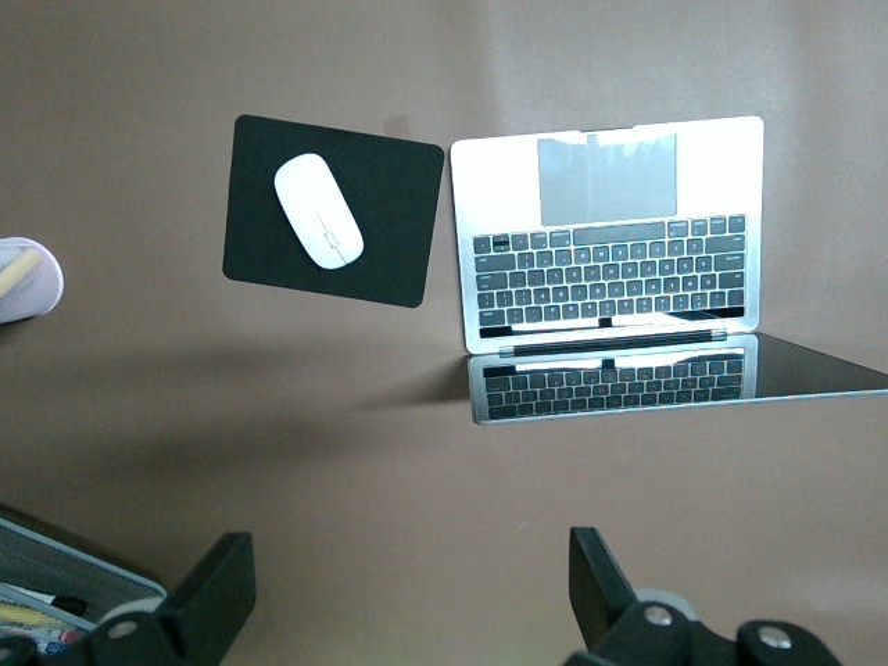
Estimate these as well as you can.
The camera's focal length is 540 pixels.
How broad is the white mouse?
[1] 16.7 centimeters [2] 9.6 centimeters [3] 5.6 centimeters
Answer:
3
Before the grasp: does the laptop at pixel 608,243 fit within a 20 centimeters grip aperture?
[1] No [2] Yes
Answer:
1
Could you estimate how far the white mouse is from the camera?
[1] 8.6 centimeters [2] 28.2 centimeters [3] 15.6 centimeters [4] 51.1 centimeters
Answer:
4
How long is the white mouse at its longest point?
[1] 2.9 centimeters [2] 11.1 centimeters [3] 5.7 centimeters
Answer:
2
